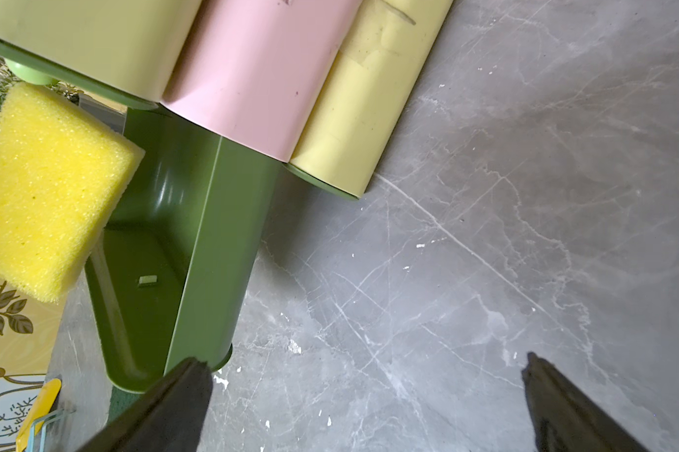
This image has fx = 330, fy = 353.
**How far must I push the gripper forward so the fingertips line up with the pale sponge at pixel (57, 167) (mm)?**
107

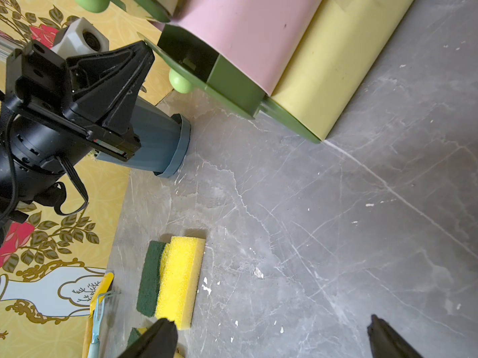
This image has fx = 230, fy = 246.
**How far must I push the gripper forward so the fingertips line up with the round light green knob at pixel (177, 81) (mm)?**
167

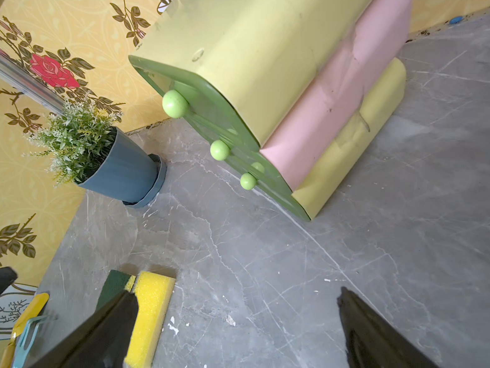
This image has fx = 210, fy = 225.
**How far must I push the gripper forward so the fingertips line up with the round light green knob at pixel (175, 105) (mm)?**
135

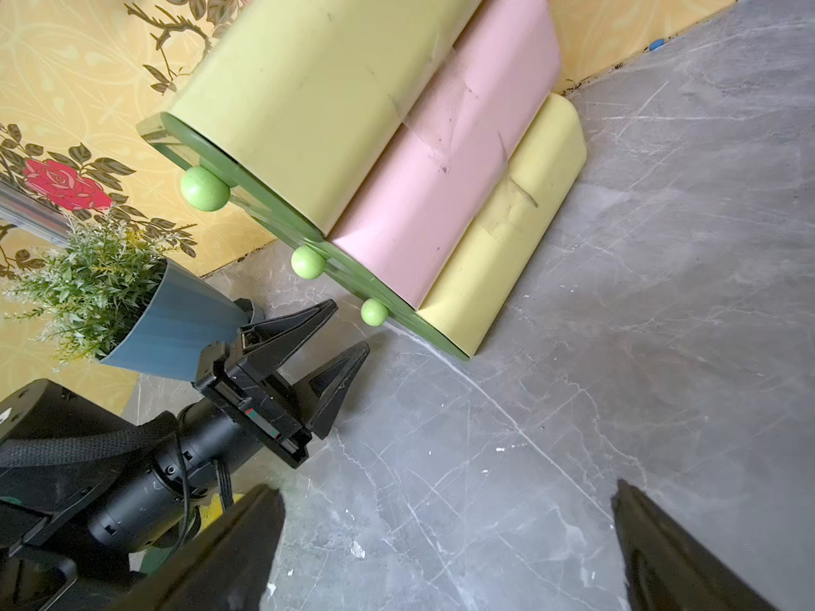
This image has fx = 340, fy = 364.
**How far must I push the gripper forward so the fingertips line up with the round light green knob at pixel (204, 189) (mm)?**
140

